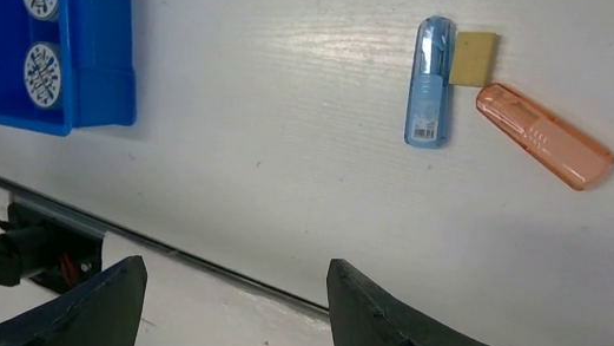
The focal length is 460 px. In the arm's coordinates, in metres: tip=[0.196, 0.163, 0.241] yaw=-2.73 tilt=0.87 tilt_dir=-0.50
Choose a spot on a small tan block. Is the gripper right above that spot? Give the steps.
Small tan block: pixel (475, 46)
Where the gripper would land: (431, 178)
Gap right in the picture ≈ 0.023 m
Gap up in the picture ≈ 0.087 m
Picture right, in the arm's axes = (cos(yaw), sin(yaw)) = (cos(-2.73), sin(-2.73)) = (-0.916, -0.400)
Picture up, in the arm's axes = (-sin(yaw), cos(yaw)) = (0.400, -0.916)
Move = gap right × picture right + gap up × picture up = 0.023 × (-0.916, -0.400) + 0.087 × (0.400, -0.916) = (0.014, -0.089) m
Goal = tip + move = (0.196, 0.163) + (0.014, -0.089) = (0.210, 0.074) m
Length of the move = √(0.014² + (-0.089)²) = 0.090 m
Lined up (within 0.02 m)? 0.090 ≥ 0.02, so no
